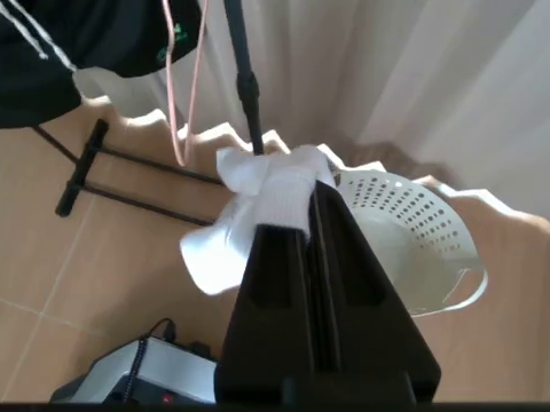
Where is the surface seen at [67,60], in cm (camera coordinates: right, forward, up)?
(-35.1, 62.6, 24.7)

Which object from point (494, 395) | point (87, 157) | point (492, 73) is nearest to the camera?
point (492, 73)

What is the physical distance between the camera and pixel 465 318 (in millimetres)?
1266

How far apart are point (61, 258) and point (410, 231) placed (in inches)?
49.21

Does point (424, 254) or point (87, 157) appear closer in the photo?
point (424, 254)

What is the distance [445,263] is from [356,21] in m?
0.706

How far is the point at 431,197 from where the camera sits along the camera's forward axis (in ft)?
3.559

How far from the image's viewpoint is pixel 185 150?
145.7 cm

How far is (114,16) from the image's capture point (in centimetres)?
64.5

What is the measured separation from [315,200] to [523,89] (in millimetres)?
865

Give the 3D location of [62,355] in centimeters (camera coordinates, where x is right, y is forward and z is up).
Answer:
(-71.8, 124.5, -50.6)

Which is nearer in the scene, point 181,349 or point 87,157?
point 181,349

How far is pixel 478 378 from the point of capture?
1210 millimetres

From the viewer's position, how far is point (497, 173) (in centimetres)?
113.7

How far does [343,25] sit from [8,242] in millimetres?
1375

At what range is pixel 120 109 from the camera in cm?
141.5

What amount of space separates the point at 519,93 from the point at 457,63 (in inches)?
5.89

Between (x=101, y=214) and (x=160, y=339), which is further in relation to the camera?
(x=101, y=214)

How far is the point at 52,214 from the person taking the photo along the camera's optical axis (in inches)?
55.19

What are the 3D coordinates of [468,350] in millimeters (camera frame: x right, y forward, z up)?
(643, 1235, -484)

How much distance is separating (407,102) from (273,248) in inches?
38.67

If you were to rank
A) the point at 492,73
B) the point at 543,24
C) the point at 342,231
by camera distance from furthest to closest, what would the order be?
the point at 492,73, the point at 543,24, the point at 342,231

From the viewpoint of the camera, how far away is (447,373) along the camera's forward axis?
47.62 inches
